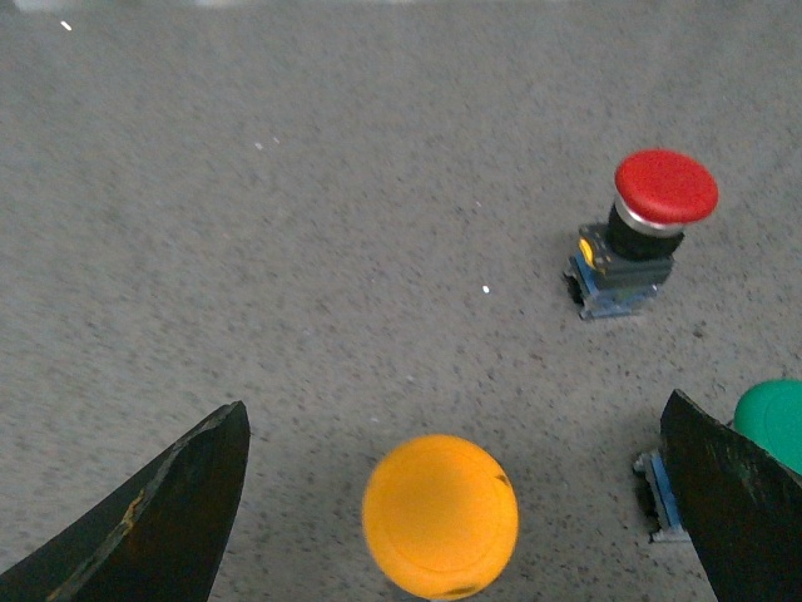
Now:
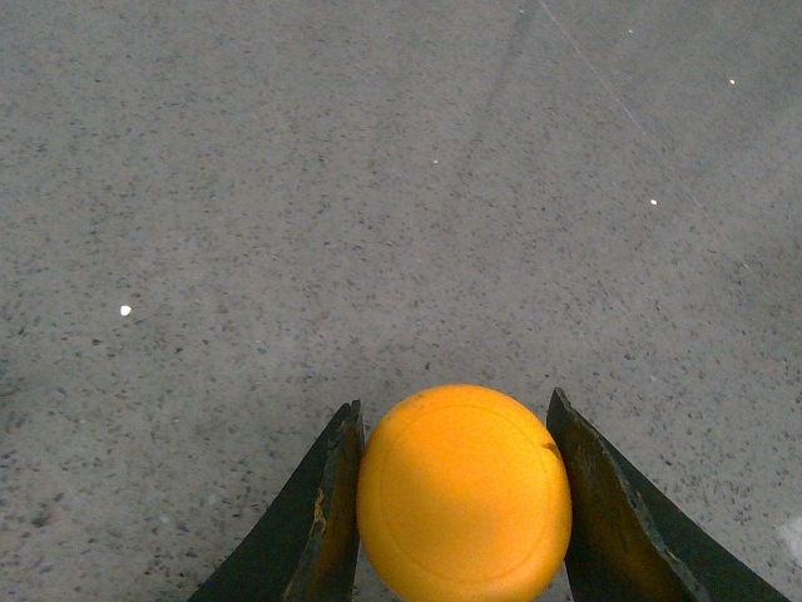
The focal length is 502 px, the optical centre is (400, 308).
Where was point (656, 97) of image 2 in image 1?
out of view
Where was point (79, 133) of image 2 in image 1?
[608, 109]
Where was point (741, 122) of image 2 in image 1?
out of view
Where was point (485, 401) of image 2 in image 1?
moved
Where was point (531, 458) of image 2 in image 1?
moved
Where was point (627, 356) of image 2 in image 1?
out of view
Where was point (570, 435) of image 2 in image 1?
on the gripper
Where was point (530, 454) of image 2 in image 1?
moved
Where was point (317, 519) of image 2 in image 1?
on the gripper
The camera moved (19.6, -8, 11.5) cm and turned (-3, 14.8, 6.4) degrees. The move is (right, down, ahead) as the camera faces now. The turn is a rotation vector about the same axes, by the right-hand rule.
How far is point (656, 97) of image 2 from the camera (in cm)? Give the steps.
Same point in image 1: out of view, so can't triangulate
Depth ≈ 37.0 cm
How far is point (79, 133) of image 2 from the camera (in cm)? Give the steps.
Same point in image 1: (608, 109)
Lens distortion: small
Without the rotation = (608, 109) rotated by (3, -14.8, -6.4) degrees = (448, 78)
Shift in x = 448 - 79 = 369 px
Pixels from centre = 448 - 400 = 48 px
Depth = (focal length × move right - pixels from centre × move ahead) / shift = (502 × 19.6 - 48 × 11.5) / 369 = (9839.2 - 552) / 369 = 9287.2 / 369 = 25.2 cm
